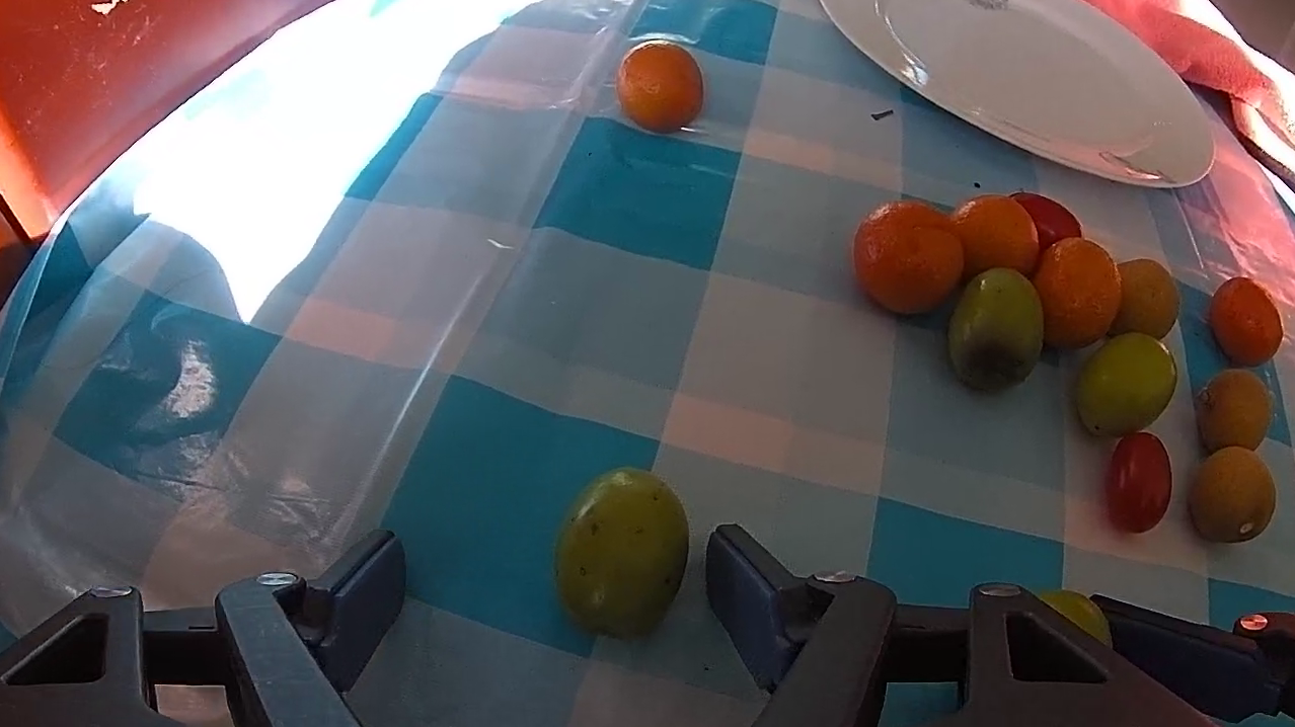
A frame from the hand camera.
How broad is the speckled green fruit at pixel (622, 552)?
approximately 3 cm
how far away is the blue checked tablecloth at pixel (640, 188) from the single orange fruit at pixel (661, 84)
approximately 4 cm
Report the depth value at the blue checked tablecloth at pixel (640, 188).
approximately 24 cm
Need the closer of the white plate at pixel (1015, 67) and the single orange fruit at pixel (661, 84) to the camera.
the single orange fruit
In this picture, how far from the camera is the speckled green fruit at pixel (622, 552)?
approximately 15 cm
